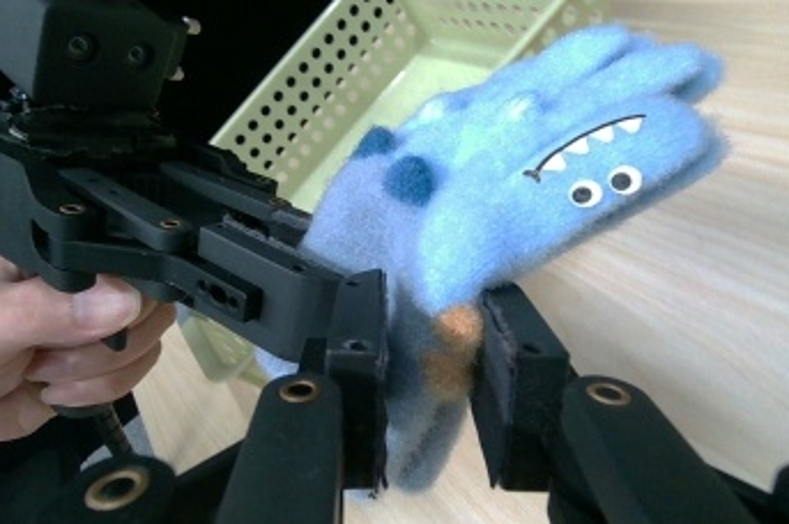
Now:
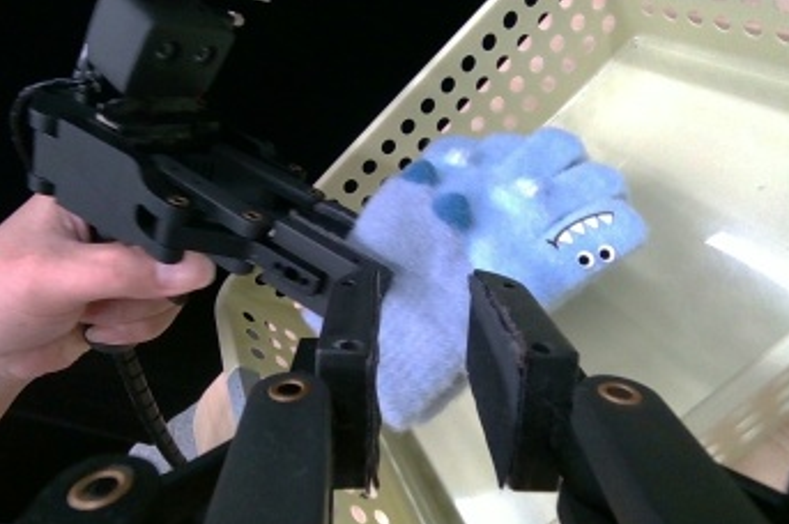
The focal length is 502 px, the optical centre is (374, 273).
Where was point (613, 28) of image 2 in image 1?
[415, 33]
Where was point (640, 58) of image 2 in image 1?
[435, 52]
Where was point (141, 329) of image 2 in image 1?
moved
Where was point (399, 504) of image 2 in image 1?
hidden
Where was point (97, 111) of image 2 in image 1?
moved
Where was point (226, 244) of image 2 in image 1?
moved
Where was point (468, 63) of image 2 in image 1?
[319, 56]
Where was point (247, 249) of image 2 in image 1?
moved
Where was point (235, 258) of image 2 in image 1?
moved
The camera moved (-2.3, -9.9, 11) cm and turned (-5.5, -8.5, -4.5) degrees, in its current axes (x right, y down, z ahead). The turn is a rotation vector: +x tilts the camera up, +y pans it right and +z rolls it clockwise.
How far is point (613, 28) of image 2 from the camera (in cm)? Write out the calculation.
Match in image 1: (415, 33)
Lens distortion: small
Without the rotation = (415, 33) rotated by (5.5, 8.5, 4.5) degrees = (518, -30)
Shift in x = 518 - 613 = -95 px
Pixels from centre = 518 - 374 = 144 px
Depth = (focal length · move right - pixels from centre · move ahead) / shift = (502 · (-2.3) - 144 · 11) / (-95) = (-1154.6 - 1584) / (-95) = -2738.6 / (-95) = 28.8 cm
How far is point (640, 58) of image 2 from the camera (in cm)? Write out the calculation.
Match in image 1: (435, 52)
Lens distortion: small
Without the rotation = (435, 52) rotated by (5.5, 8.5, 4.5) degrees = (538, -8)
Shift in x = 538 - 640 = -102 px
Pixels from centre = 538 - 374 = 164 px
Depth = (focal length · move right - pixels from centre · move ahead) / shift = (502 · (-2.3) - 164 · 11) / (-102) = (-1154.6 - 1804) / (-102) = -2958.6 / (-102) = 29.0 cm
